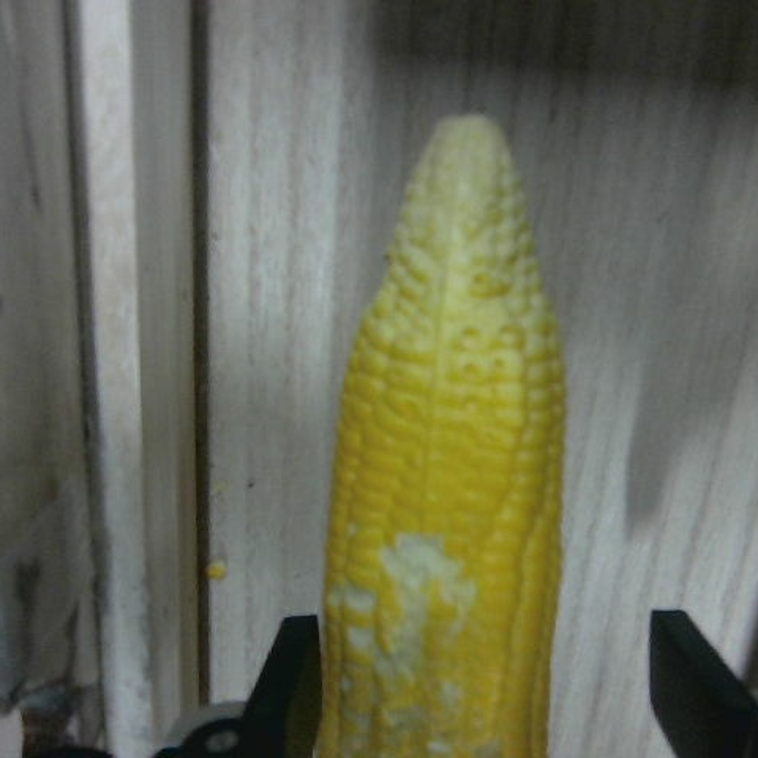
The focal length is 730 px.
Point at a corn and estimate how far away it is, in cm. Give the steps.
Pixel: (442, 559)
Edges: (338, 433), (561, 446)
Apparent size = √((561 - 338)² + (446 - 433)²) = 223 px
Physical size ≈ 3.8 cm
Distance = focal length · physical size / apparent size = 730 · 3.8 / 223 = 12.4 cm
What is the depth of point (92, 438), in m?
0.119
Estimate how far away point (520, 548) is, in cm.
11.9
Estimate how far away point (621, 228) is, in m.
0.157
